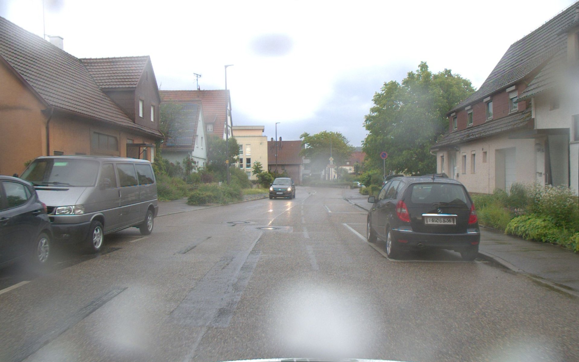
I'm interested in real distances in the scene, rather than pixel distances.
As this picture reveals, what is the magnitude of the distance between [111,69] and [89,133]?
9398 mm

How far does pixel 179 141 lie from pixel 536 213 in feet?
120

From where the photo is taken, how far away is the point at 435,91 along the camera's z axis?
112ft

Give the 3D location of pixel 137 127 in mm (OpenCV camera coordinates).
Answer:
(-9116, -2822, 28391)

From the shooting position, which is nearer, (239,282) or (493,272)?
(239,282)

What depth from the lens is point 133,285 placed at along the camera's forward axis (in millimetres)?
6926

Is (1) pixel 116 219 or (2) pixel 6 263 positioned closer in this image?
(2) pixel 6 263

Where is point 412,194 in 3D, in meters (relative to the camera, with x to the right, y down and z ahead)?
(2.27, 0.30, 9.40)

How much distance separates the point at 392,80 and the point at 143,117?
1829 centimetres

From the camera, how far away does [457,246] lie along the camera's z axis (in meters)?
9.44

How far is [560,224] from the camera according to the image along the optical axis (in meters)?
11.3

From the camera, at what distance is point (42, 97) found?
18438 mm

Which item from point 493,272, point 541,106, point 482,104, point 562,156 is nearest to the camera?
point 493,272

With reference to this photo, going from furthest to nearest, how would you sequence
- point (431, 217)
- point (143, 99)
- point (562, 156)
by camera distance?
point (143, 99) → point (562, 156) → point (431, 217)

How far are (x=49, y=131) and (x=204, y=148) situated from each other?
102 feet

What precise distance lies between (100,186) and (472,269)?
24.0 ft

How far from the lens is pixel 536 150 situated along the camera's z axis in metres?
17.6

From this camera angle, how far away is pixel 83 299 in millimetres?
6145

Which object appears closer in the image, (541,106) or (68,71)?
(541,106)

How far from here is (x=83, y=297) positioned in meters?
6.19

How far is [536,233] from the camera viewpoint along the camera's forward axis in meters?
11.5

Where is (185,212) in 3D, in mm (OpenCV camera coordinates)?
(-4638, 1419, 20868)

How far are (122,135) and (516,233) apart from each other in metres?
21.3
